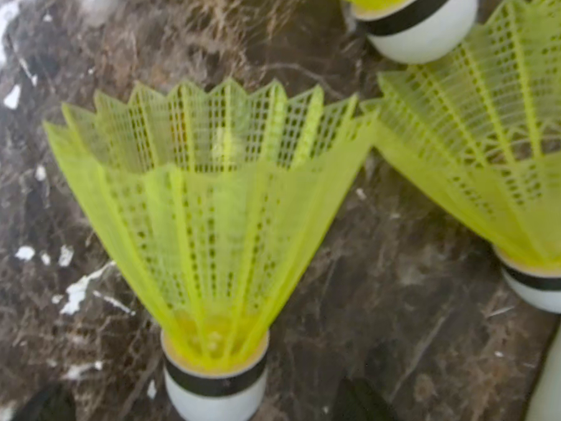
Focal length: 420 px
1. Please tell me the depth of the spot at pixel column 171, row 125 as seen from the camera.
around 11.0 centimetres
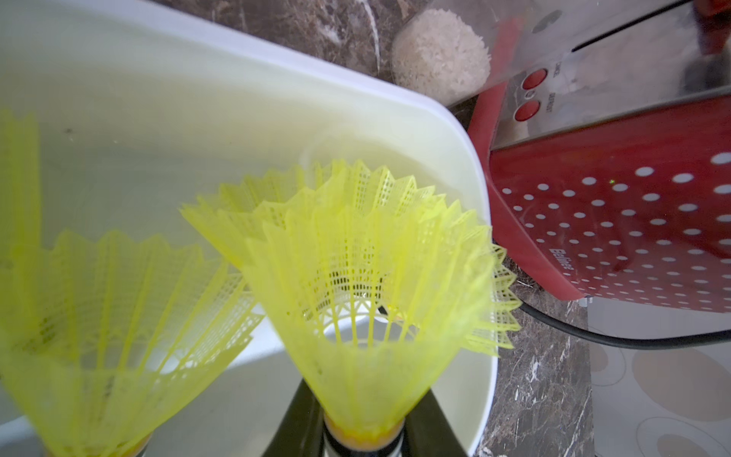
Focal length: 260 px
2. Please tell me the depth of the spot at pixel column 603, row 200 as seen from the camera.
around 16.0 centimetres
